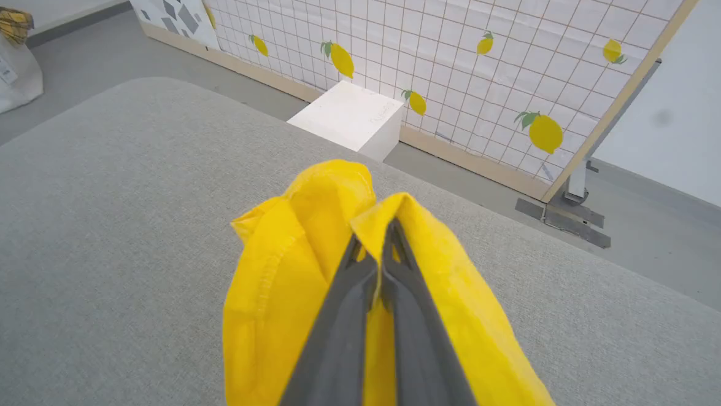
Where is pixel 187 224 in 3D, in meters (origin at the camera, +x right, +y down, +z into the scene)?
(-0.180, 0.022, 0.318)

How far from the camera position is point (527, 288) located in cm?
29.0

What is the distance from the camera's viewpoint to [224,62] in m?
1.167

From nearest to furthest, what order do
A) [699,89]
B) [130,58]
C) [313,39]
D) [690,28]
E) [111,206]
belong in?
[111,206] < [690,28] < [699,89] < [313,39] < [130,58]

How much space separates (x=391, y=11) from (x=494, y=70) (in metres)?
0.276

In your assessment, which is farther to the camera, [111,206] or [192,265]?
[111,206]

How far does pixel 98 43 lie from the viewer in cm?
132.8

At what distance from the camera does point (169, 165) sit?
37.3 cm

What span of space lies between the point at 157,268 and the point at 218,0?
102.5 centimetres

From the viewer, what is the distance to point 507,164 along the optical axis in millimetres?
795

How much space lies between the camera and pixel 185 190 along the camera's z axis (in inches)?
13.67

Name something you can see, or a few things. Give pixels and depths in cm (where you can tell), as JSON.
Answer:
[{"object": "white bag", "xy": [3, 76]}, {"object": "lemon-print tiled partition", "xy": [467, 49], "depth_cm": 65.7}, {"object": "garment", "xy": [282, 282]}, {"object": "white box", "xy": [350, 120], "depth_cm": 79.7}]

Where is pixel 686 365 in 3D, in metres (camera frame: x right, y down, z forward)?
(0.294, 0.148, 0.252)

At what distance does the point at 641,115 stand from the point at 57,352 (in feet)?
3.601

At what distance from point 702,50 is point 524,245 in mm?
682

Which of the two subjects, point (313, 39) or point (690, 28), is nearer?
point (690, 28)

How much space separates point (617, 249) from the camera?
0.734 m

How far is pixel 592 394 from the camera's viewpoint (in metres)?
0.233
